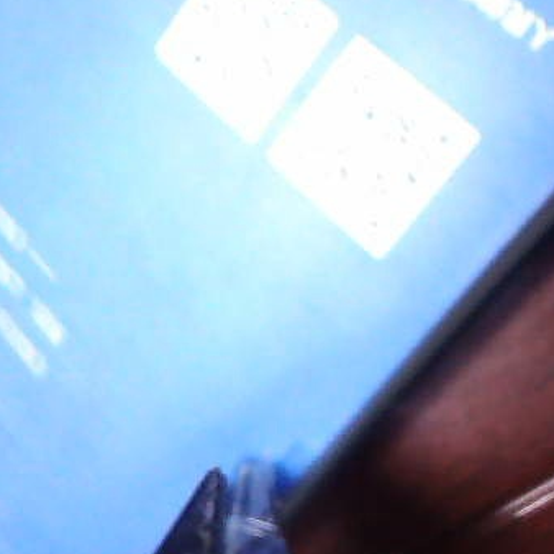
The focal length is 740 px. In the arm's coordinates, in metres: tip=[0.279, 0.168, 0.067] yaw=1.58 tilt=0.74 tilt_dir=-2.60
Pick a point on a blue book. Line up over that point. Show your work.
Blue book: pixel (174, 112)
Where the gripper would land: (286, 452)
Offset right in the image ≈ -0.020 m
Offset up in the image ≈ 0.051 m
Image right, in the arm's axes = (cos(yaw), sin(yaw)) = (cos(1.58), sin(1.58)) = (-0.009, 1.000)
Image up, in the arm's axes = (-sin(yaw), cos(yaw)) = (-1.000, -0.009)
Move = offset right · image right + offset up · image up = -0.020 · (-0.009, 1.000) + 0.051 · (-1.000, -0.009) = (-0.051, -0.020) m
New position = tip + move = (0.279, 0.168) + (-0.051, -0.020) = (0.228, 0.148) m
Distance to move = √((-0.051)² + (-0.020)²) = 0.055 m
Lined up already (within 0.02 m)? 0.055 ≥ 0.02, so no
